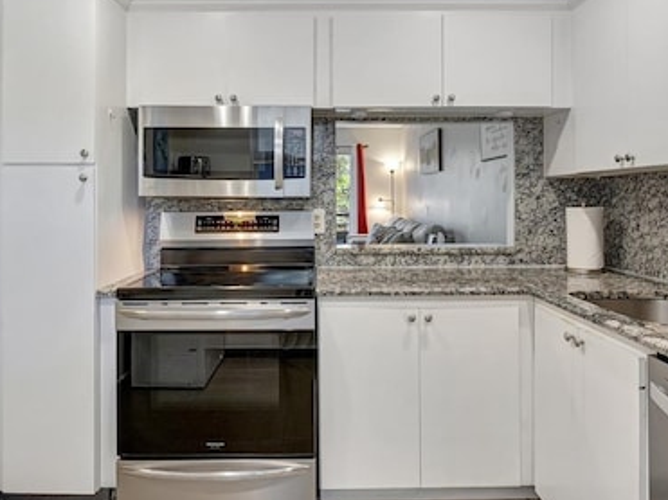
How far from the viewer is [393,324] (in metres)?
2.47

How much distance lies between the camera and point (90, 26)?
89.4 inches

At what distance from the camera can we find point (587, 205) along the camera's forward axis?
10.1ft

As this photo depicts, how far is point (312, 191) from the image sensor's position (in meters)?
3.00

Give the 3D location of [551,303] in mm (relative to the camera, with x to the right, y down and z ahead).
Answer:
(796, 188, 2258)

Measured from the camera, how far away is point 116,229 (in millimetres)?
2563

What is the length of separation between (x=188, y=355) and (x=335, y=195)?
3.64 feet

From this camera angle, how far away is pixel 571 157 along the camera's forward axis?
2710 millimetres

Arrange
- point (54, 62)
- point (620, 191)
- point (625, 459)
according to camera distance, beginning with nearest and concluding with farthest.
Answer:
point (625, 459)
point (54, 62)
point (620, 191)

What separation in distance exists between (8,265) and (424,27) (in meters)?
2.01

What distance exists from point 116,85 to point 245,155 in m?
0.63

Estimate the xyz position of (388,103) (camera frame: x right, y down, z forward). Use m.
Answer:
(0.24, -0.66, 2.66)

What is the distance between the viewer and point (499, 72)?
267 cm

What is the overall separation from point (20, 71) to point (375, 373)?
73.3 inches

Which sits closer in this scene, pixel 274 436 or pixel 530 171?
pixel 274 436

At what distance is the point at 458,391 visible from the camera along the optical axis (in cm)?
251

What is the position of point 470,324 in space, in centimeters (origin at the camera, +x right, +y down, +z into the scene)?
(55, 30, 249)

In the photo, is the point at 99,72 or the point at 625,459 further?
the point at 99,72

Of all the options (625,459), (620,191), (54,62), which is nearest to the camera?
(625,459)

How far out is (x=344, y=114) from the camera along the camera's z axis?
2.90 meters

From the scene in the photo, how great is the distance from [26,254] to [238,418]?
1063 mm

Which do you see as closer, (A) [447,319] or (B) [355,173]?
(A) [447,319]

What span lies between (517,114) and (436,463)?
1.64 m
